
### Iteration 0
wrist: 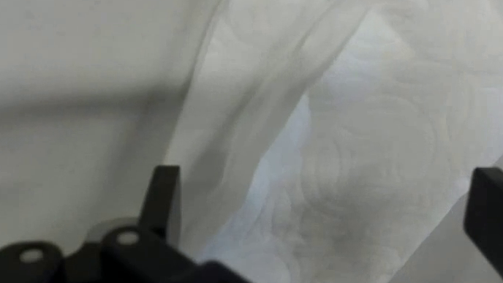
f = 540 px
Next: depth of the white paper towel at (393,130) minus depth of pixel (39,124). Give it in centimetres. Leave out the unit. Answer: 4.6
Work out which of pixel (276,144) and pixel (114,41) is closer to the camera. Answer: pixel (114,41)
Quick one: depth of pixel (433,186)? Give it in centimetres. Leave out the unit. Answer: 24.2

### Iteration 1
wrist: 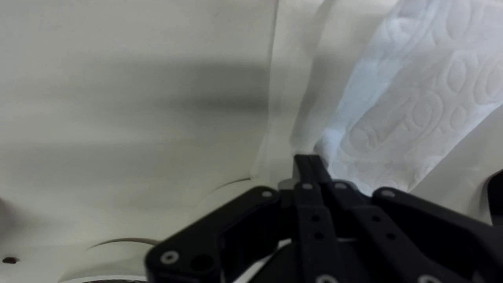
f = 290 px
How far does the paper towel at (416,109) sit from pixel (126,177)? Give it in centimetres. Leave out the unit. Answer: 23.0
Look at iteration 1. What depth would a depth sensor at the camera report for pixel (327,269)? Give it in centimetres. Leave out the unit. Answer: 7.2
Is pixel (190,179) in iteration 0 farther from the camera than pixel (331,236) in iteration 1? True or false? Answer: True.
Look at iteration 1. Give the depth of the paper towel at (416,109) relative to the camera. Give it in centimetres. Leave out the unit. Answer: 20.3
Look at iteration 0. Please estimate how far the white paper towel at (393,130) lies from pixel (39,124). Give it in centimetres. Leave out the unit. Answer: 13.7
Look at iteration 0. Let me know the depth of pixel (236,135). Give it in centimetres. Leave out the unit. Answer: 20.8
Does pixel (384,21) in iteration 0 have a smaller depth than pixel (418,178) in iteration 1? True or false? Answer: True.
